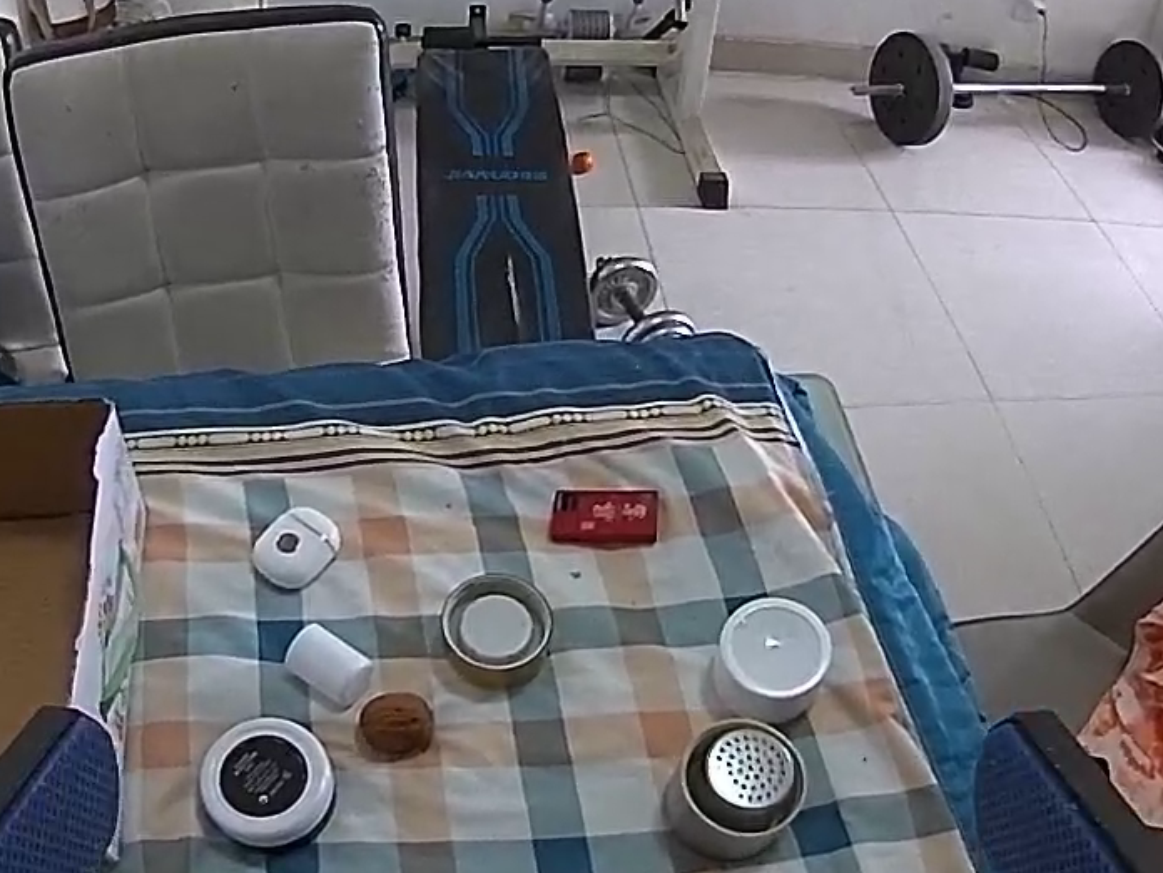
Any idea how wide the metal tin at pixel x=502, y=654 is? Spell it out.
Seven centimetres

So how far away from us is the metal tin at pixel x=502, y=654 in this picture? Spell it out.
Sixty-two centimetres

